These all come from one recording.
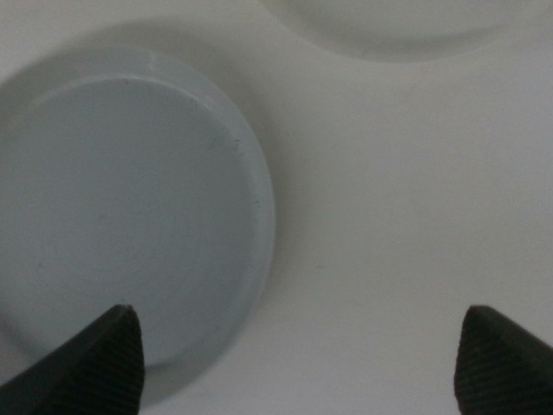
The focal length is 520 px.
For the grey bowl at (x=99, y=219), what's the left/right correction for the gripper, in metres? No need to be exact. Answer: Estimate: 0.10m left.
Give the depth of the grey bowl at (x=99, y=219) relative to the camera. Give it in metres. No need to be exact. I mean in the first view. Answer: 0.27m.
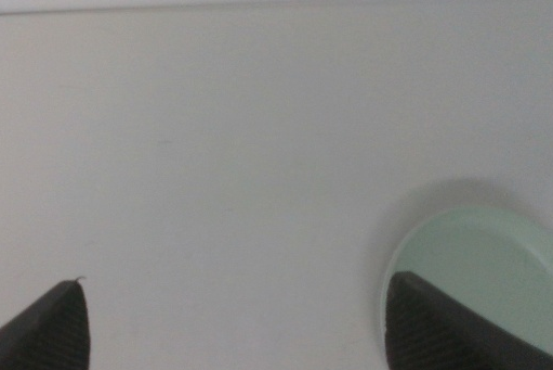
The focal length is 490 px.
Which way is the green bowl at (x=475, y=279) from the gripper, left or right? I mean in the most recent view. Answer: Right, no doubt.
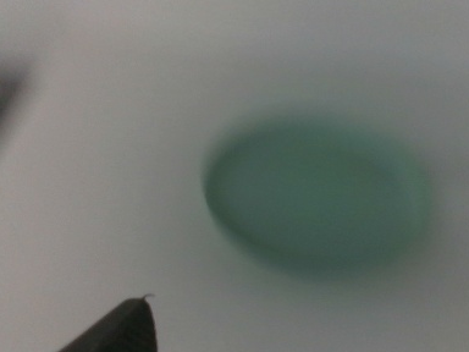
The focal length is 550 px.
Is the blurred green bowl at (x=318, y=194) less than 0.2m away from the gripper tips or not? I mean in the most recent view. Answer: no
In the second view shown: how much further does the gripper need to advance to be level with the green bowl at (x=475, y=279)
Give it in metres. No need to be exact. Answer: Approximately 0.26m.
